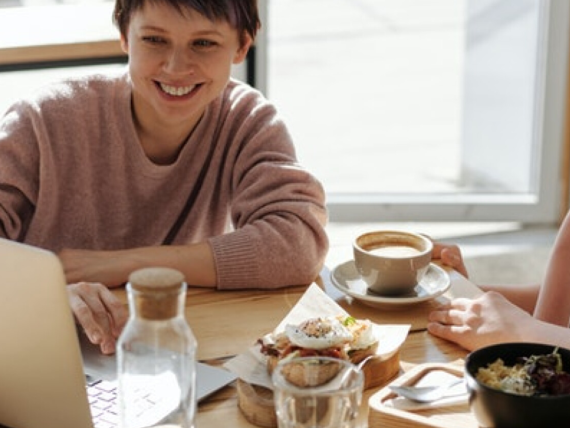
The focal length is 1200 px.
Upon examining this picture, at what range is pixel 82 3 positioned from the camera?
389cm

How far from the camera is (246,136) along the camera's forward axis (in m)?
1.95

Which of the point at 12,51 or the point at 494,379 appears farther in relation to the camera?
the point at 12,51

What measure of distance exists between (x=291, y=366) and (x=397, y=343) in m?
0.28

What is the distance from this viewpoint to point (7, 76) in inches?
165

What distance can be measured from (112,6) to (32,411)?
259cm

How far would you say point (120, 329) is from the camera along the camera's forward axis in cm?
151

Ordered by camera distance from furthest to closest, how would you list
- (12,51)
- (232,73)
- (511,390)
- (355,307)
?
(232,73), (12,51), (355,307), (511,390)

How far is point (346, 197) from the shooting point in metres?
3.99

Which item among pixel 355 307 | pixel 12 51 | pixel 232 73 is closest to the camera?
pixel 355 307

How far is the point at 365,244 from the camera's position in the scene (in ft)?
5.63

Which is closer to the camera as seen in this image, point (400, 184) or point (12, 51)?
point (12, 51)

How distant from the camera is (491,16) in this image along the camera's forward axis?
3.90m

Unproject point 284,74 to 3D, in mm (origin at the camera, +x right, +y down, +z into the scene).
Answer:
(-2, -458, 3946)

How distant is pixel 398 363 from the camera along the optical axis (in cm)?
144

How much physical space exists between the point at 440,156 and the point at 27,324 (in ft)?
10.2

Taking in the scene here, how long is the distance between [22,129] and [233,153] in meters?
0.33

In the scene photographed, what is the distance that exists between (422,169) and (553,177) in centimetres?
46

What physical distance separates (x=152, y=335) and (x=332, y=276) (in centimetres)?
67

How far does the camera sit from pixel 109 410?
1.33 metres

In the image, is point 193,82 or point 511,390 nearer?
point 511,390

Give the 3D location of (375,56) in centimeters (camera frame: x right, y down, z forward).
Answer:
(31, -54, 407)

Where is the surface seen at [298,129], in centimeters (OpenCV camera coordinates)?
(5, -29, 410)
